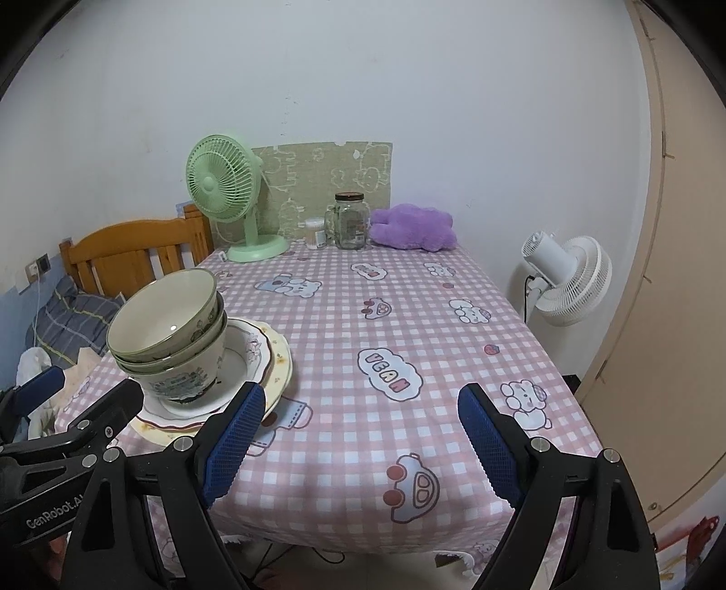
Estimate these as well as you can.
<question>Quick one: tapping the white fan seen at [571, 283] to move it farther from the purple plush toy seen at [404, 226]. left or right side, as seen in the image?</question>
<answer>Left</answer>
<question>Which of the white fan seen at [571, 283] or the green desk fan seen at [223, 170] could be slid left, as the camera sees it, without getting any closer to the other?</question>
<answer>The green desk fan</answer>
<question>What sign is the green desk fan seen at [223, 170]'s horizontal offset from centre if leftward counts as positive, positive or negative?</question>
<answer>Positive</answer>
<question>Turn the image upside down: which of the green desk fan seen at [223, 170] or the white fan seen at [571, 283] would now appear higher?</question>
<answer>The white fan</answer>
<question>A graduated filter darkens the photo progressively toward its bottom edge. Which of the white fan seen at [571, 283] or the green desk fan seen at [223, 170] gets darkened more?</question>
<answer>The white fan</answer>
